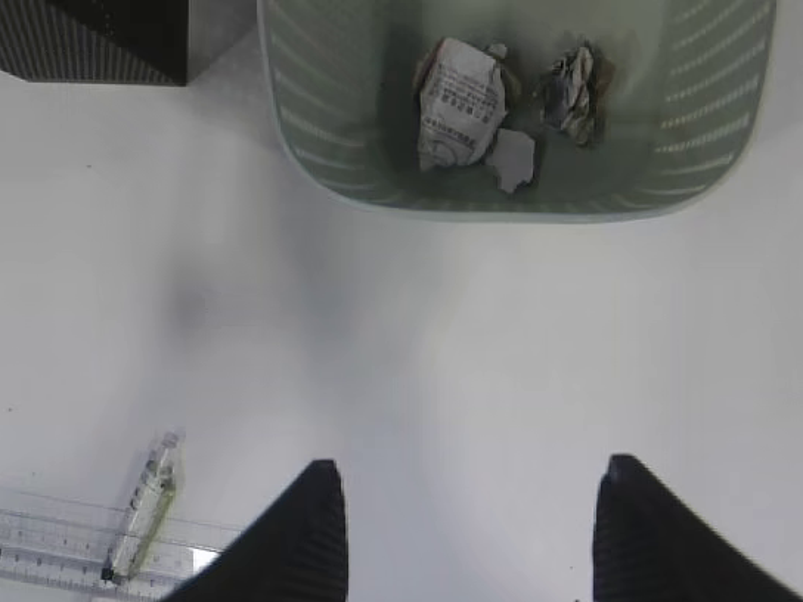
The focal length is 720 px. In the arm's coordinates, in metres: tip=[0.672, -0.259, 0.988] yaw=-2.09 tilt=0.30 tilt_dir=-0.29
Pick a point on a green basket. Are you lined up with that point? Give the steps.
Green basket: at (691, 58)
Where the gripper would land: (486, 323)
Error right in the picture ≈ 0.079 m
Error up in the picture ≈ 0.105 m
Picture right, in the arm's axes = (cos(yaw), sin(yaw)) = (cos(-2.09), sin(-2.09)) = (-0.496, -0.868)
Picture up, in the arm's axes = (-sin(yaw), cos(yaw)) = (0.868, -0.496)
Move = error right * picture right + error up * picture up = 0.079 * (-0.496, -0.868) + 0.105 * (0.868, -0.496) = (0.052, -0.121) m
New position = tip + move = (0.672, -0.259) + (0.052, -0.121) = (0.724, -0.380) m
Distance to move = sqrt(0.052^2 + (-0.121)^2) = 0.132 m
Lined up (within 0.02 m)? 0.132 >= 0.02, so no
